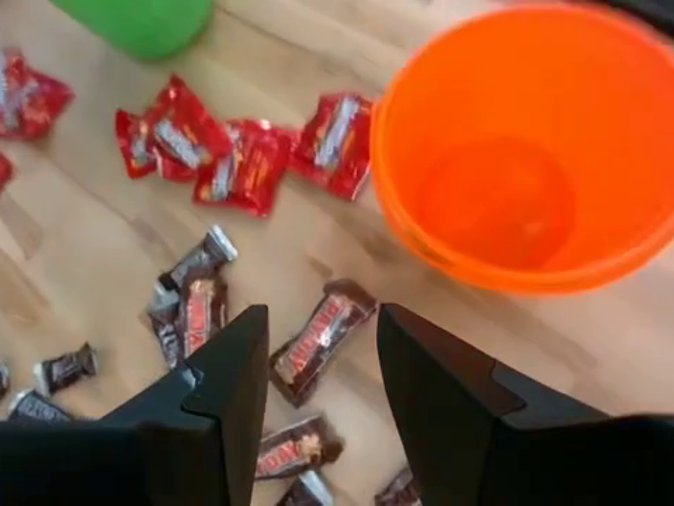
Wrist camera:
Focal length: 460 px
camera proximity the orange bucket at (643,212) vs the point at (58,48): the orange bucket at (643,212)
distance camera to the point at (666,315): 30.8 centimeters
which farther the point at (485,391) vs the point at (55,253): the point at (55,253)
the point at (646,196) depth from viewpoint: 24.7 centimeters
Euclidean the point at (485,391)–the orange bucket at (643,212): 22.3 centimeters
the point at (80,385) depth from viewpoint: 36.4 centimeters
